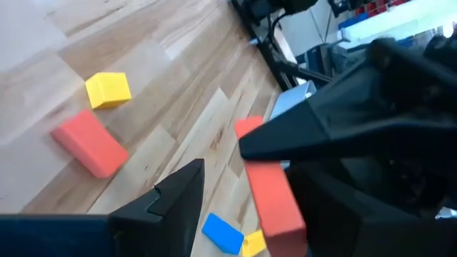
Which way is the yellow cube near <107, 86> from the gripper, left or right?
Left.
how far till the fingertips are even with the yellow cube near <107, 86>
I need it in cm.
13.6 centimetres.
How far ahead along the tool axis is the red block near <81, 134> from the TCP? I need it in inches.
3.7 inches.
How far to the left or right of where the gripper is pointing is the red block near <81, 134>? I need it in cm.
Left: 14.3 centimetres.
